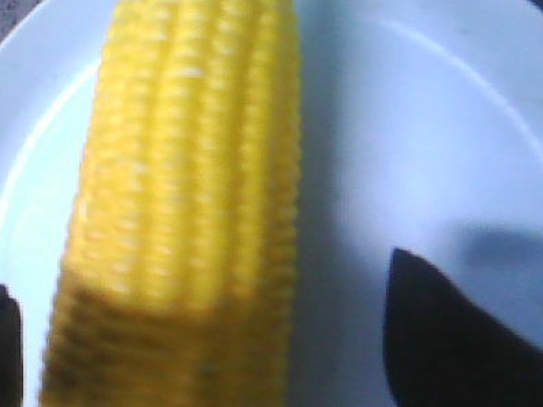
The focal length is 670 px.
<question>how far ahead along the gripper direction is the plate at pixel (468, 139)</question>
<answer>approximately 3.1 cm</answer>
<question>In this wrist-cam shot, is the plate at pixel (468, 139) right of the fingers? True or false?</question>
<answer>true</answer>
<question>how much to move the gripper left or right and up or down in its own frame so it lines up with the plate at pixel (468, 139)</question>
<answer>right by 5.3 cm; up by 2.3 cm</answer>
